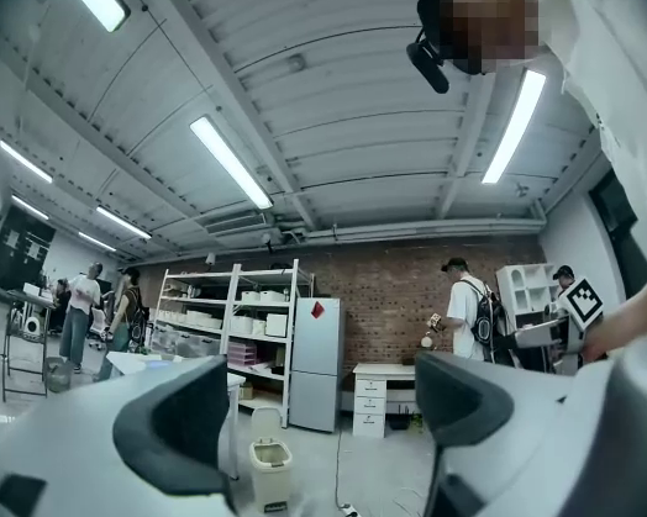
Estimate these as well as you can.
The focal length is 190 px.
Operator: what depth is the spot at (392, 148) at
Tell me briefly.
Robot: Depth: 5.8 feet.
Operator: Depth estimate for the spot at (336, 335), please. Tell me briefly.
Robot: Its depth is about 6.4 feet.
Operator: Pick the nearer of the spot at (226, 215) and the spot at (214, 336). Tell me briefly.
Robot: I'd say the spot at (214, 336).
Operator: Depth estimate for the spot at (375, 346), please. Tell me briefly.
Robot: I'd estimate 7.7 feet.
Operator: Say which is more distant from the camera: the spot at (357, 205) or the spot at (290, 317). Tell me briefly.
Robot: The more distant is the spot at (357, 205).
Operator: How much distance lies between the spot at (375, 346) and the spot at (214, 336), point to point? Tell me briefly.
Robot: It's about 8.0 feet.
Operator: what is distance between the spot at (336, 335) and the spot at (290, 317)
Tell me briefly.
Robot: 1.9 feet
